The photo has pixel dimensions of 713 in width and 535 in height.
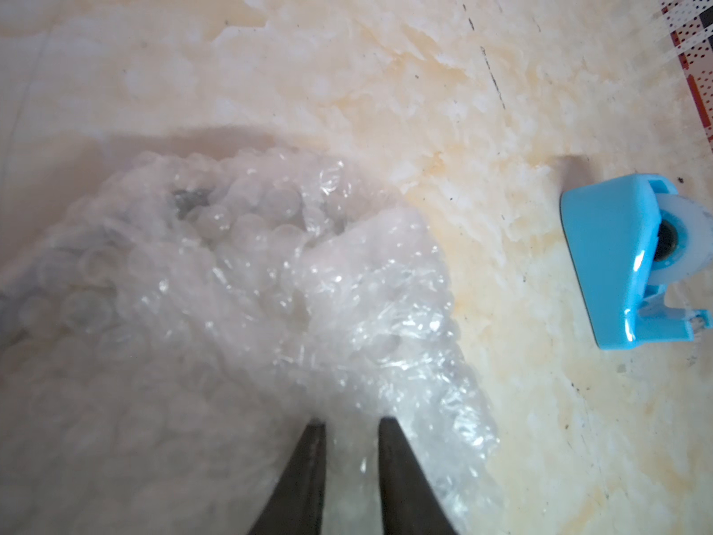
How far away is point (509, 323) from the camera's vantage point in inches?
6.59

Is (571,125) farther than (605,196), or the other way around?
(571,125)

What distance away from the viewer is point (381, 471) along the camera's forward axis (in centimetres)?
8.2

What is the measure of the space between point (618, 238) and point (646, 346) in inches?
4.17

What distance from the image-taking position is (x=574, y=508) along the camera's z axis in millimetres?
168

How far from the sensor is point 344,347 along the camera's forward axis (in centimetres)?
9.0

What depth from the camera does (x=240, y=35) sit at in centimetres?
12.2

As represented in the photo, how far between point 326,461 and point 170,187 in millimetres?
88

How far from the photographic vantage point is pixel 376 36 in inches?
6.12

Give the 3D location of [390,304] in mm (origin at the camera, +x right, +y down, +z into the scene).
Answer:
(11, 11, 99)

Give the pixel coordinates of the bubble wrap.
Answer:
(241,287)

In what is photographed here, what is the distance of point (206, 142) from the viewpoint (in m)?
0.109

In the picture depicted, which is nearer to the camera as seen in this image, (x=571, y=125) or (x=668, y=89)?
(x=571, y=125)

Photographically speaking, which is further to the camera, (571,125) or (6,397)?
(571,125)

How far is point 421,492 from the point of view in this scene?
0.066 meters

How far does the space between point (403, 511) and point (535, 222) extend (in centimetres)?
18.2

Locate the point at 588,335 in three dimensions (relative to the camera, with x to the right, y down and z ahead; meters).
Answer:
(0.150, 0.041, 0.200)
